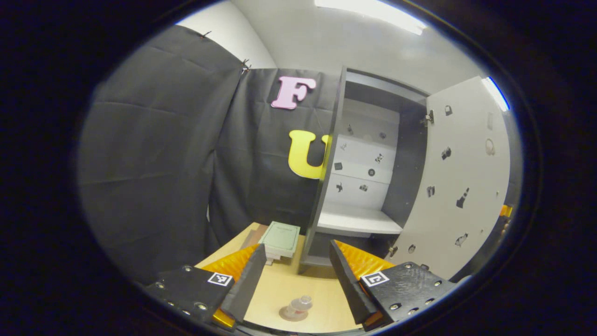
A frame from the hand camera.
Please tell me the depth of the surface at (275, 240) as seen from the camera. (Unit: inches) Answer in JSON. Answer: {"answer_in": 26.6}
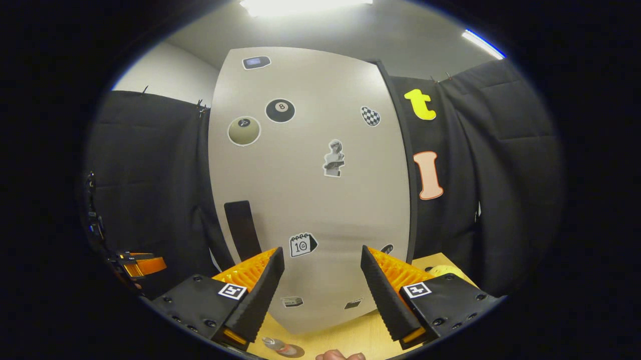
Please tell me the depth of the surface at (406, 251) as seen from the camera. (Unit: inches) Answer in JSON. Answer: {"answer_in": 12.8}
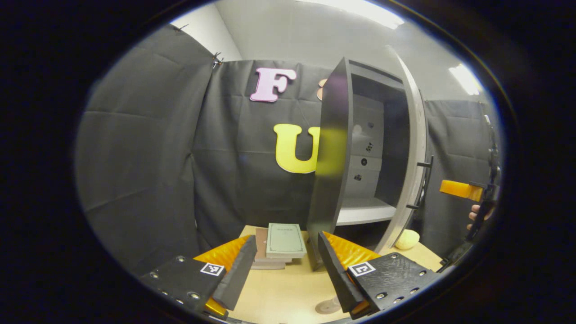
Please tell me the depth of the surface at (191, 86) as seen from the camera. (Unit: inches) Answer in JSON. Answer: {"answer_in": 26.2}
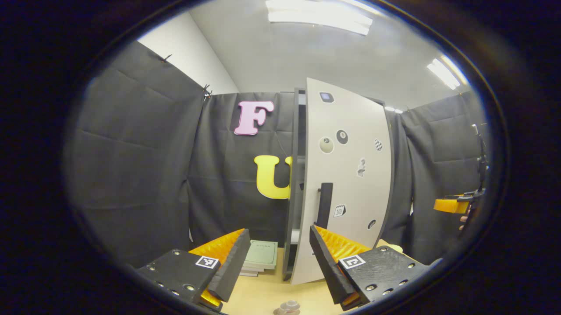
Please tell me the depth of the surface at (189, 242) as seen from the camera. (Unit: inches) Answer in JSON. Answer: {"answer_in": 29.8}
